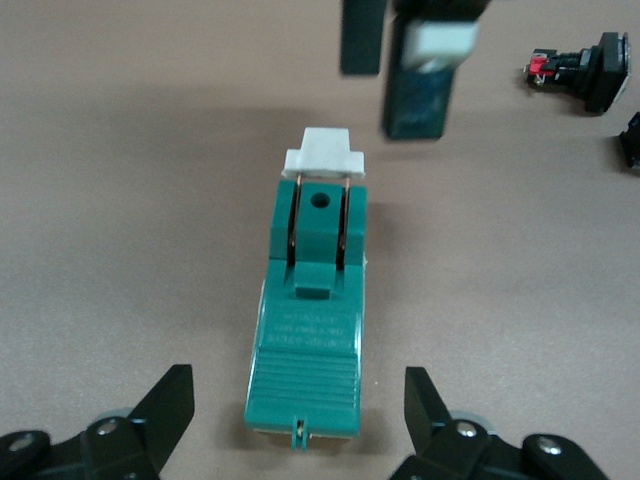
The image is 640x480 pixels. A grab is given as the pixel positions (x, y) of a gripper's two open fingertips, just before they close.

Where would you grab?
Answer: [[246, 278], [386, 289]]

